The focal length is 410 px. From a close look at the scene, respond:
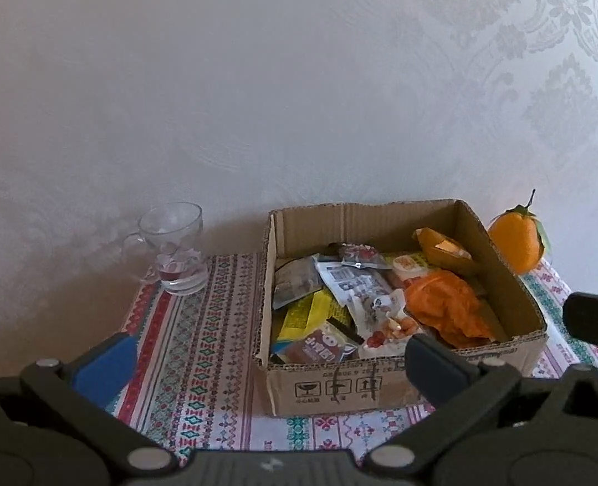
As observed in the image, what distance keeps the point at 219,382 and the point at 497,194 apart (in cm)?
44.2

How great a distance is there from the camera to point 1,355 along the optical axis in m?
0.650

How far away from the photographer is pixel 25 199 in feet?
1.654

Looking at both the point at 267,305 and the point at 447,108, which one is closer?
the point at 267,305

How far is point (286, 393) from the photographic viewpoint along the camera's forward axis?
312 millimetres

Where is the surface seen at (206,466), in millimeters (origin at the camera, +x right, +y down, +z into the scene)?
(-14, 35, 58)

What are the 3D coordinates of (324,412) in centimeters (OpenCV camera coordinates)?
(2.3, 14.3, 33.0)

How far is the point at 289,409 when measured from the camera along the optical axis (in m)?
0.324

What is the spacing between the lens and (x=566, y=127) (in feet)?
1.614

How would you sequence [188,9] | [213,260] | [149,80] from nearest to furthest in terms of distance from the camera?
[188,9] < [149,80] < [213,260]

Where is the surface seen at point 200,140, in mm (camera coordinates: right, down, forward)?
(-119, -125, 485)

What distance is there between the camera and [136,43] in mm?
421

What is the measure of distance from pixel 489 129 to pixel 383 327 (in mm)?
313

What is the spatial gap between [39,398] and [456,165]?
1.752 ft

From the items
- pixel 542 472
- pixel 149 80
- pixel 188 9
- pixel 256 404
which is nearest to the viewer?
pixel 542 472

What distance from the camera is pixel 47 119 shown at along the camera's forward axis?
45.3cm

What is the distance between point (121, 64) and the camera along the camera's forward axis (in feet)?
1.415

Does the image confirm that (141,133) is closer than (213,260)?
Yes

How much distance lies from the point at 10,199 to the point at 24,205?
0.088 ft

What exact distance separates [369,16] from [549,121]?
29.2cm

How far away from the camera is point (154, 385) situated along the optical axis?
0.368 meters

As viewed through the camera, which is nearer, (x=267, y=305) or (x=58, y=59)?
(x=267, y=305)

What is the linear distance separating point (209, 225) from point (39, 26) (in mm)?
356
